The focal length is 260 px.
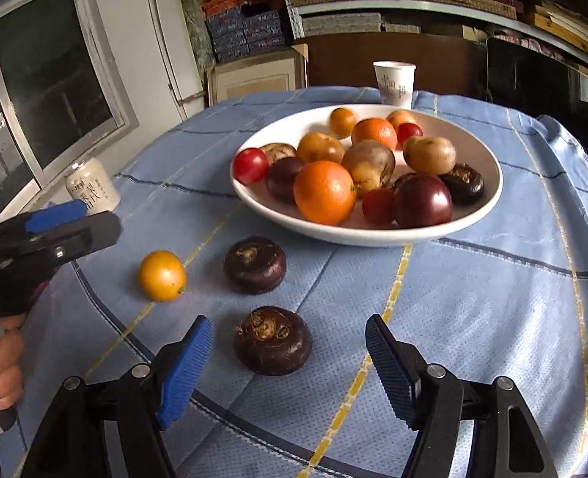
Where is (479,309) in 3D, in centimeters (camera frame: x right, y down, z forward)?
(11.4, 4.2, 12.6)

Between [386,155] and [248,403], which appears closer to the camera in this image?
[248,403]

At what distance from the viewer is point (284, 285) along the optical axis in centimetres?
16.8

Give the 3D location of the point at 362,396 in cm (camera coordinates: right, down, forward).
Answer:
(3.4, 7.8, 10.9)

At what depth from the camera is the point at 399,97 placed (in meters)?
0.356

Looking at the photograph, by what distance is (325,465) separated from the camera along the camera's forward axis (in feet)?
0.283

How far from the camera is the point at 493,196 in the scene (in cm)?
14.2

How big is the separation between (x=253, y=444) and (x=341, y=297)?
9.9cm

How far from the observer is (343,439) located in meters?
0.095

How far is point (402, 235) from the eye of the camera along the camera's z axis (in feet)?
0.438

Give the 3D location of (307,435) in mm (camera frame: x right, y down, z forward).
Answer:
(7, 94, 99)

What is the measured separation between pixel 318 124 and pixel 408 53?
3.288 ft

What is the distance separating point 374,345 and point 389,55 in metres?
1.261

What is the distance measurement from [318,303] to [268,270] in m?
0.036

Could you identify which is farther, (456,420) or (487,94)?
(487,94)

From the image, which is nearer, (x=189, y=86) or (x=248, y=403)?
(x=248, y=403)

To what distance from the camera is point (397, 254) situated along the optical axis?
0.555ft

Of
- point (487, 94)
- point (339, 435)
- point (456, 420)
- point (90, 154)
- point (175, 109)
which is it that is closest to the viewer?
point (456, 420)

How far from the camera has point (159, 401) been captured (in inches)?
2.34

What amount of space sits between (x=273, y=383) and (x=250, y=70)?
4.834 ft

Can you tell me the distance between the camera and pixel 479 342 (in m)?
0.112

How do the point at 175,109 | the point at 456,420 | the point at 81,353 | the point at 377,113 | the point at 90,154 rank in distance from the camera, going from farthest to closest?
the point at 175,109
the point at 90,154
the point at 377,113
the point at 81,353
the point at 456,420

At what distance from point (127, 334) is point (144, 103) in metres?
1.410
